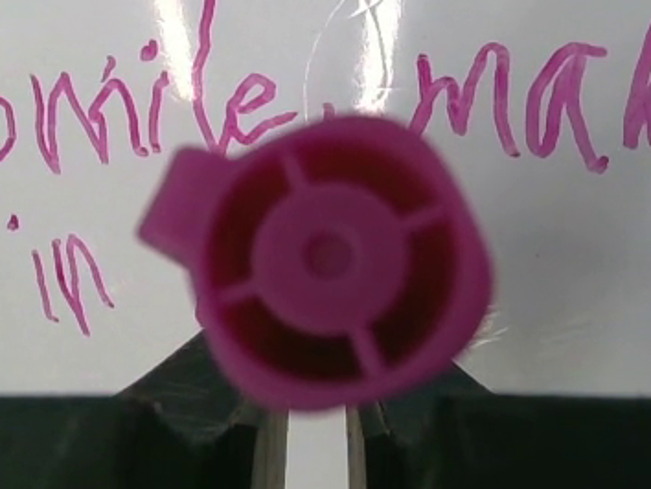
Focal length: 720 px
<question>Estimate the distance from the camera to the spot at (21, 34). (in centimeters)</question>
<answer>18.2</answer>
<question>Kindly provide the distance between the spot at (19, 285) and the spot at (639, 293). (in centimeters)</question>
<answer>18.0</answer>
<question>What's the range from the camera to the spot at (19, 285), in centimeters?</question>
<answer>22.8</answer>
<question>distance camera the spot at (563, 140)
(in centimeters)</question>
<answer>14.5</answer>
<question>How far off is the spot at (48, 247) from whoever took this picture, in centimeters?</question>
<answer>21.5</answer>
